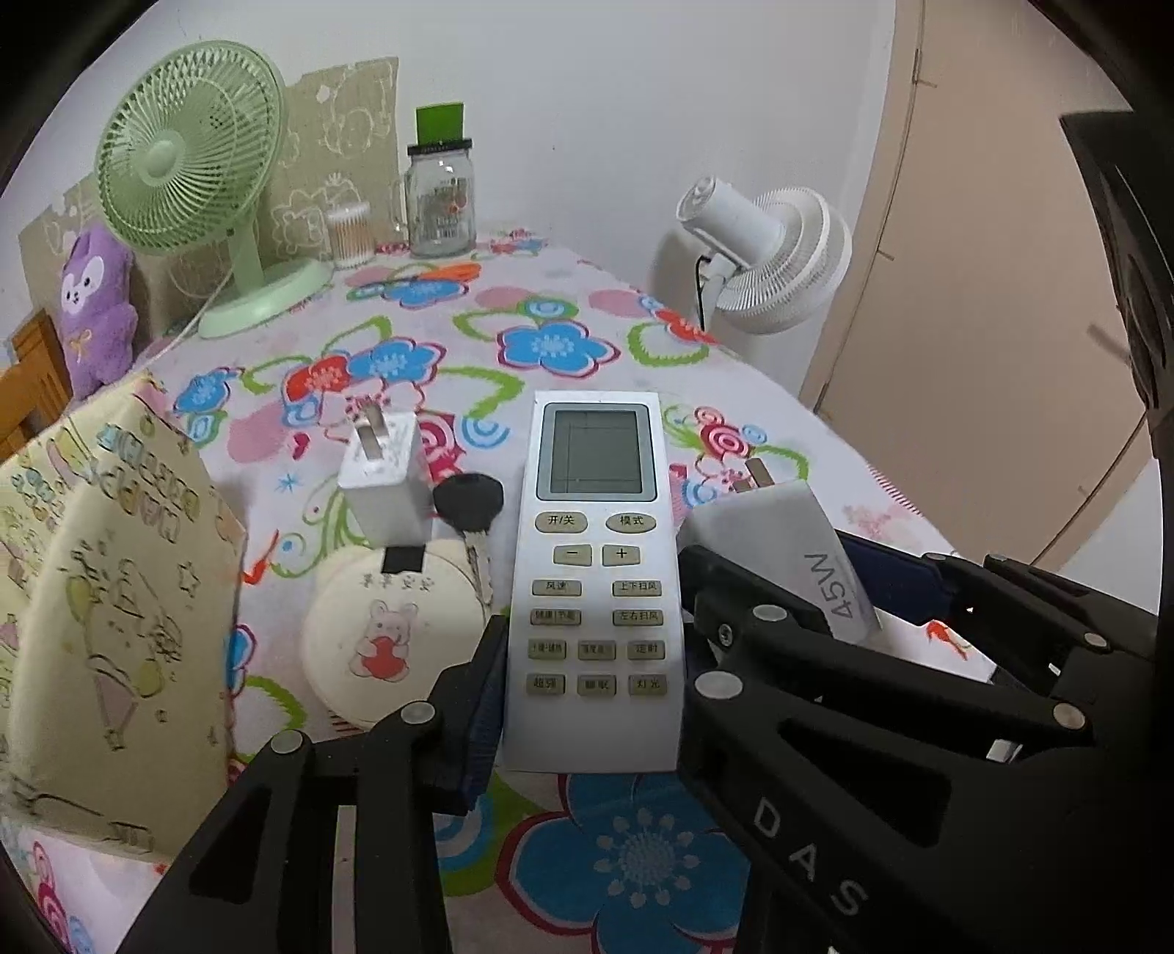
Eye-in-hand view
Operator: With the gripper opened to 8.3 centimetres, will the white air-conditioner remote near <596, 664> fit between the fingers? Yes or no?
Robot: Yes.
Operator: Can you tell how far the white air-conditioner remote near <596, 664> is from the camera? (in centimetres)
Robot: About 10.4 centimetres.
